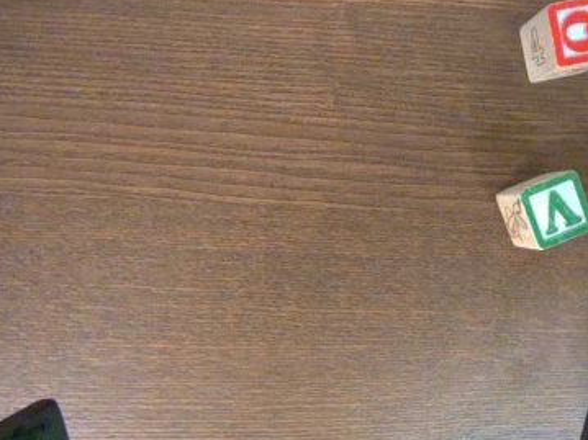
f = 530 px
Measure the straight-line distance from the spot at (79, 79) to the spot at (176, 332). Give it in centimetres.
approx. 13.6 cm
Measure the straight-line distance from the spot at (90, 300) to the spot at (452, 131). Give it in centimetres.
approx. 20.3 cm
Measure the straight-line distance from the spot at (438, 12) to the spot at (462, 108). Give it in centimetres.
approx. 5.1 cm
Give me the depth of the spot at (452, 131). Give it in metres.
approx. 0.272 m
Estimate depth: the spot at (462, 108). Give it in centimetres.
approx. 27.2 cm
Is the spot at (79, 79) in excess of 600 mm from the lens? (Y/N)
N
